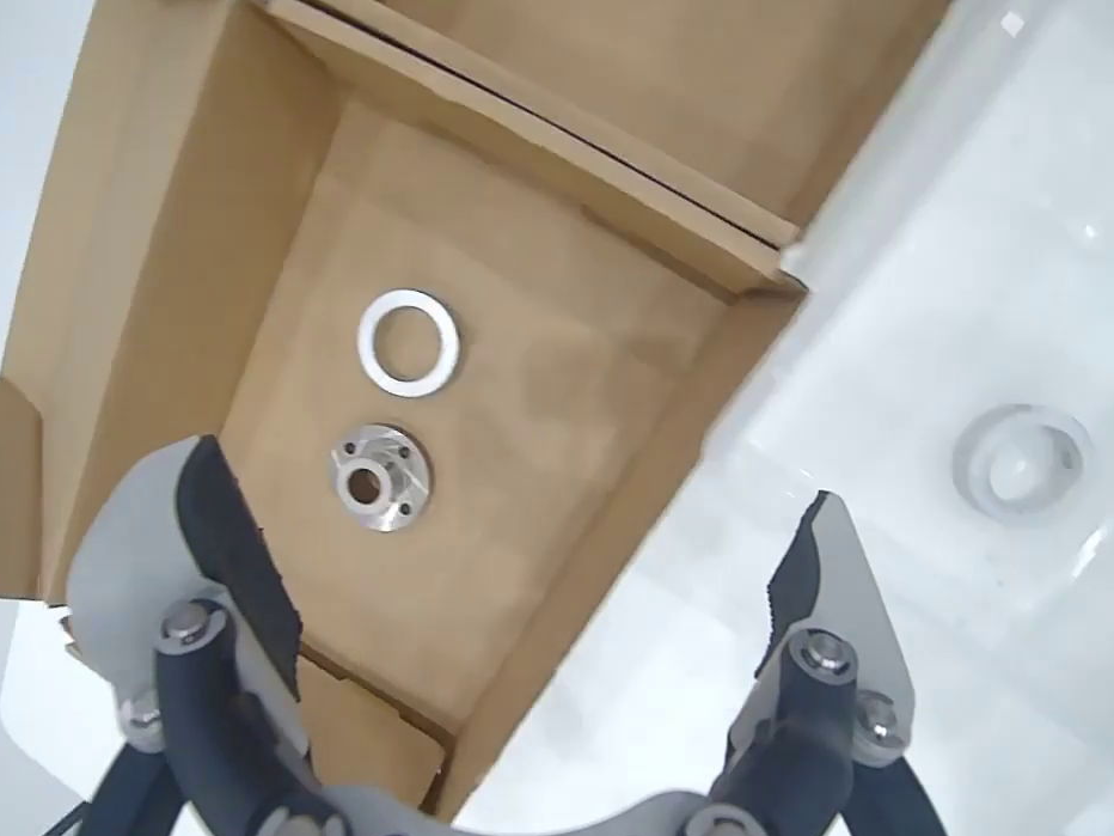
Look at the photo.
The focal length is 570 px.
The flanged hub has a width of 4.7 centimeters.
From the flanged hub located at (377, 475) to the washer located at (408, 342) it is 6.6 centimeters.
